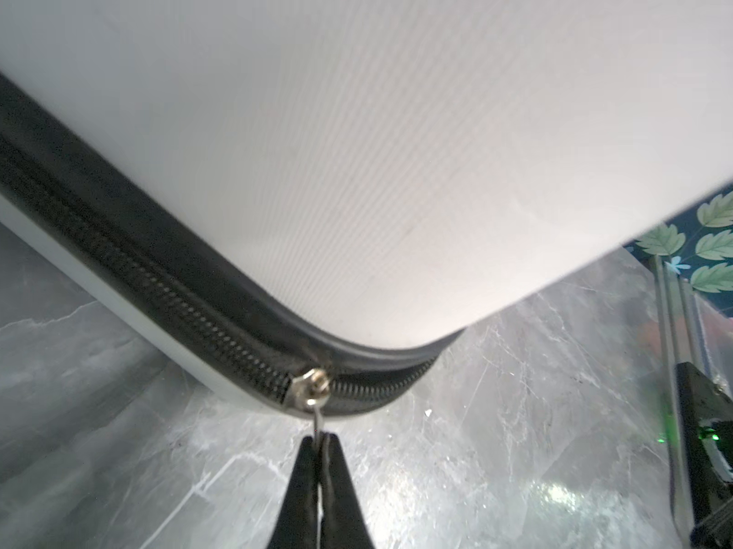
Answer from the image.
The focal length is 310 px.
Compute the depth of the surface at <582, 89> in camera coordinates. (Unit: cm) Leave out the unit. 4.6
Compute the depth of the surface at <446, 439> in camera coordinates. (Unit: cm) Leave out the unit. 21.7
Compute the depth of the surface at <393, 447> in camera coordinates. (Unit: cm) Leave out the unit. 19.6
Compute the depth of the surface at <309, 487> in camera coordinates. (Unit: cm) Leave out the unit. 7.0
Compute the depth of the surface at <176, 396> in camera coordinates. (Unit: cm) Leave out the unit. 14.9
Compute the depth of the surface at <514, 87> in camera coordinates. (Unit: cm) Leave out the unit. 4.6
